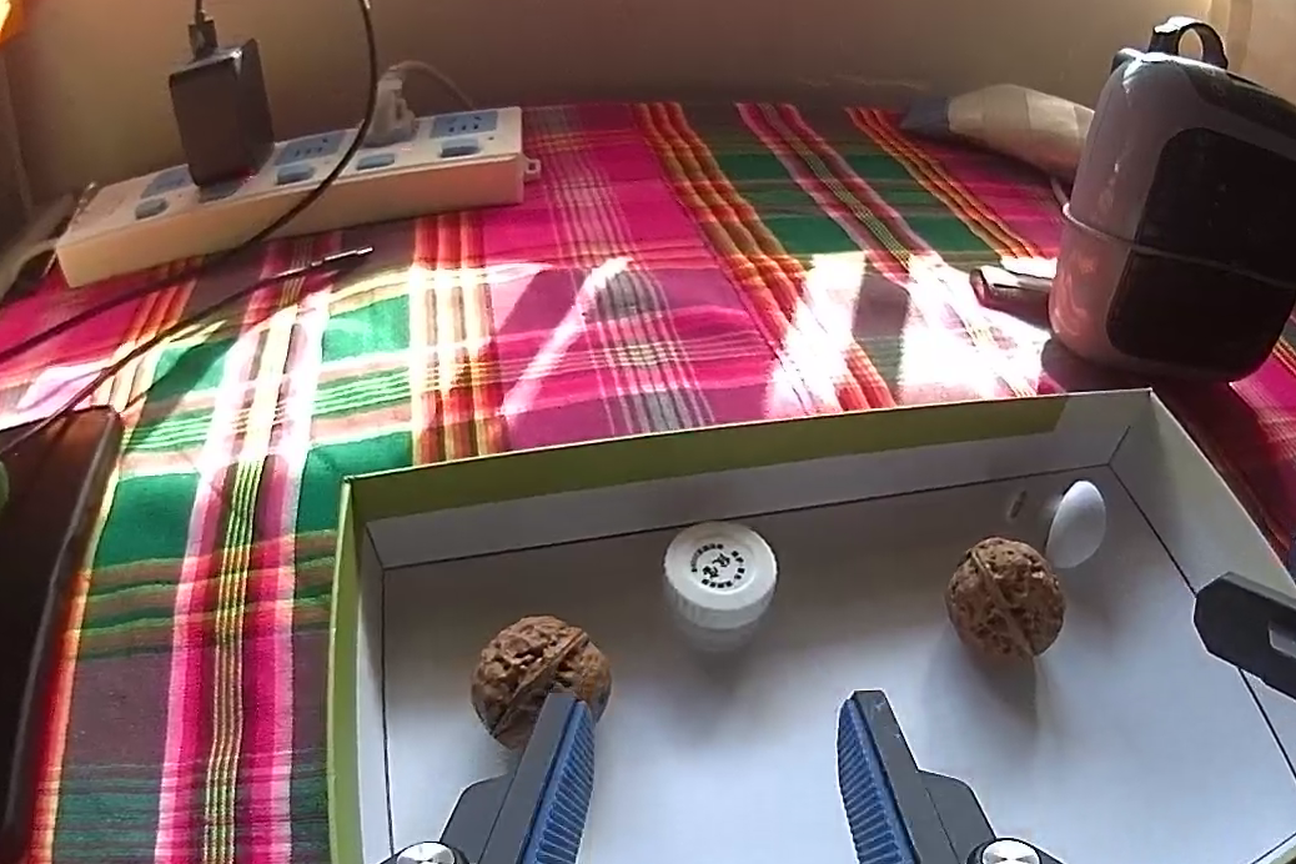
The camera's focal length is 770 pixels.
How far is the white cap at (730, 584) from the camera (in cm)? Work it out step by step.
Actual span ≈ 2.5 cm
Edge pixels: (666, 584), (774, 584)
Apparent span = 774 - 666 = 108 px
Depth = focal length * actual span / apparent span = 770 * 2.5 / 108 = 17.8 cm
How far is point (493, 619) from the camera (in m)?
0.19
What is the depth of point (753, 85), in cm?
47.0
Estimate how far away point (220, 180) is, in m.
0.30
